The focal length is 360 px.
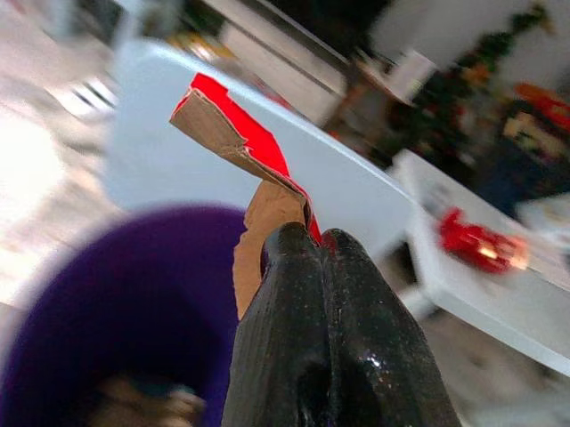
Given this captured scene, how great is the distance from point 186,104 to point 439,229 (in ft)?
2.680

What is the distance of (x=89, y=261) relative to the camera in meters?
0.245

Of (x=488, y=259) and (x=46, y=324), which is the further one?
(x=488, y=259)

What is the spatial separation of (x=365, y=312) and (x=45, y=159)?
1107 mm

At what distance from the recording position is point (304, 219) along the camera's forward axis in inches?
4.01

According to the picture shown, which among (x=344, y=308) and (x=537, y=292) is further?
(x=537, y=292)

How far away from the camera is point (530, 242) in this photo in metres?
1.143

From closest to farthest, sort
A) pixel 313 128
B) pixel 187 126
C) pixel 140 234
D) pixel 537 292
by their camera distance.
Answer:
1. pixel 187 126
2. pixel 140 234
3. pixel 313 128
4. pixel 537 292

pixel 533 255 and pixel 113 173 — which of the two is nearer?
pixel 113 173

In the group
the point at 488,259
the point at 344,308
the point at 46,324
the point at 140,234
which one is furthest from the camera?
the point at 488,259

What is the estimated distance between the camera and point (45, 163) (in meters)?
0.940

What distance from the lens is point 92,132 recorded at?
42.58 inches

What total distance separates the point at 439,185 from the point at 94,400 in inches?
36.26

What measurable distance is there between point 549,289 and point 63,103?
4.914 feet

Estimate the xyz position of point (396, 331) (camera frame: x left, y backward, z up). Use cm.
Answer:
(-1.8, -5.9, -1.9)

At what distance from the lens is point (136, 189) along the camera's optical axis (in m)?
0.417

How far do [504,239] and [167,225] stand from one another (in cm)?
77.2

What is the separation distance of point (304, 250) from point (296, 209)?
1.21 inches

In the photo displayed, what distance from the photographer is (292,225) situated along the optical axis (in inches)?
3.68

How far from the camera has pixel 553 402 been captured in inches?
40.15

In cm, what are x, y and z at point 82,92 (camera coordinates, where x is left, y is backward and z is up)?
(65.8, -115.5, 38.7)

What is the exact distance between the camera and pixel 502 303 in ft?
2.600

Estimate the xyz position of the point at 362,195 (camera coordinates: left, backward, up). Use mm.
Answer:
(-89, -433, 22)
